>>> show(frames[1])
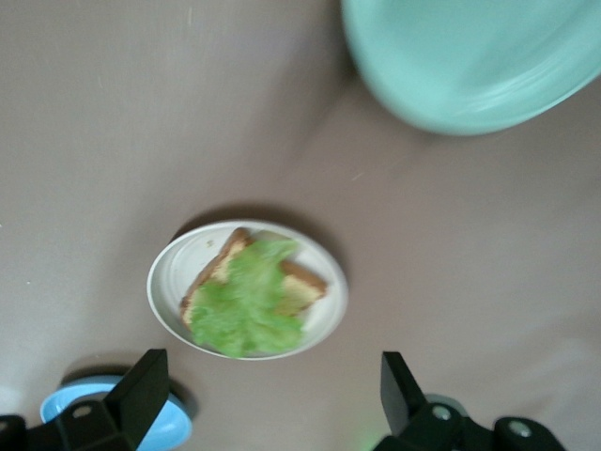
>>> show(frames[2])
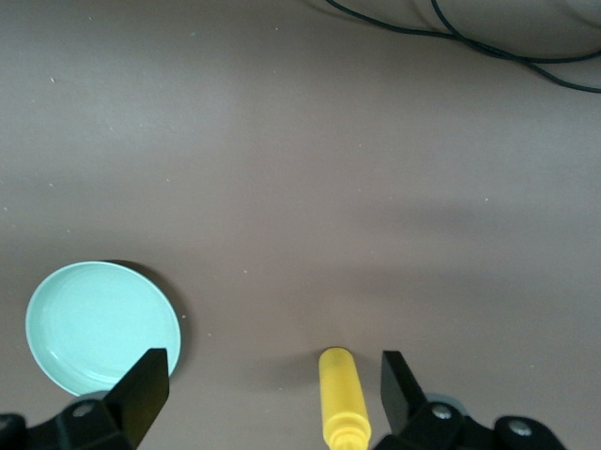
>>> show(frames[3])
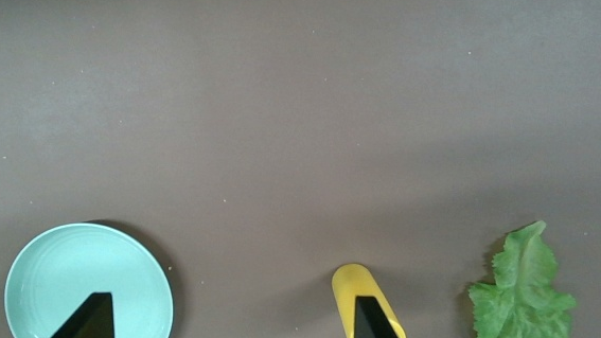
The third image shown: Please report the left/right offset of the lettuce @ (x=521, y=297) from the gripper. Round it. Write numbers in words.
thirty-one centimetres right
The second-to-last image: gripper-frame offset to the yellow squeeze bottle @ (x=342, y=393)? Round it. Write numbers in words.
six centimetres right, then fifteen centimetres down, then twenty-two centimetres forward
